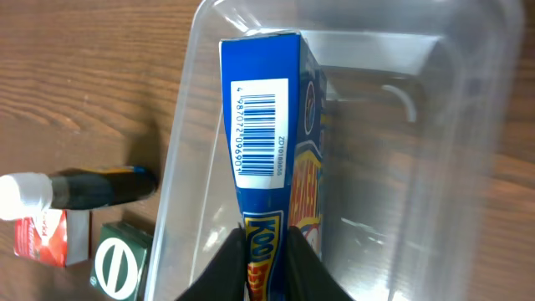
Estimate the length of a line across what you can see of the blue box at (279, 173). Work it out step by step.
True span ≈ 6.6 cm
Edges: (271, 34), (284, 249)
Span in the image = sqrt((284 - 271)^2 + (249 - 34)^2) = 215 px
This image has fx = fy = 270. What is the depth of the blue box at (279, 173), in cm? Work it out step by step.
Depth = focal length * true span / span in the image = 270 * 6.6 / 215 = 8.3 cm
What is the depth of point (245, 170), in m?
0.083
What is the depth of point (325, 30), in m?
0.207
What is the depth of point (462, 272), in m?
0.171
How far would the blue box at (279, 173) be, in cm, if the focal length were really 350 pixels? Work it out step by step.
Depth = focal length * true span / span in the image = 350 * 6.6 / 215 = 10.7 cm
